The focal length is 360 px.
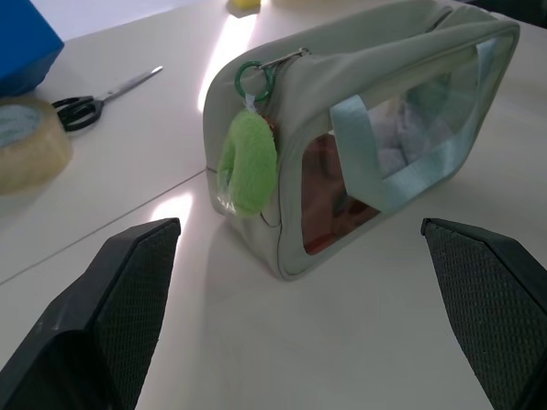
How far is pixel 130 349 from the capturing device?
6.9cm

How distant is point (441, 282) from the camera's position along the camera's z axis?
0.306 ft

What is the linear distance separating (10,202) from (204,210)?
19.4 cm

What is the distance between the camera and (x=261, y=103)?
220mm

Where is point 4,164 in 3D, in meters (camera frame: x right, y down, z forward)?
(-0.264, -0.040, 0.349)

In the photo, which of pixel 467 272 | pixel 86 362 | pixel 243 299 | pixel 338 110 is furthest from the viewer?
pixel 243 299

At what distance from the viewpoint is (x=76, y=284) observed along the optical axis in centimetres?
6.5

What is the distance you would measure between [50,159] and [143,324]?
0.372 meters

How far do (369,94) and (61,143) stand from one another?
0.332 meters

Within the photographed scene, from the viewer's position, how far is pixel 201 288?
0.936 feet

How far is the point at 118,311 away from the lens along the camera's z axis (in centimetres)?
6.5

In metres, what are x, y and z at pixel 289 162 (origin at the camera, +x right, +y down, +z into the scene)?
(0.010, -0.025, 0.216)

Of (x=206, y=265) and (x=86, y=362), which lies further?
(x=206, y=265)

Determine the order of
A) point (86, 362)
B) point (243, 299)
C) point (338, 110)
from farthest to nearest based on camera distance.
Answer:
point (243, 299), point (338, 110), point (86, 362)

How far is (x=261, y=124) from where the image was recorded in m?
0.202

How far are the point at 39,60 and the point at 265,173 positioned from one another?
36.6cm

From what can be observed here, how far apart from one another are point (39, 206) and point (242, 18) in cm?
49.3

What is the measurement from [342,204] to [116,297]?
253 millimetres

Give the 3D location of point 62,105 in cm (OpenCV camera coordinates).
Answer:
(-26.9, -12.7, 45.6)

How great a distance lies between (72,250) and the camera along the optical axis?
1.022 ft

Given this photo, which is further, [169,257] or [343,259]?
[343,259]

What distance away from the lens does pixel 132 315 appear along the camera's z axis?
0.231 feet
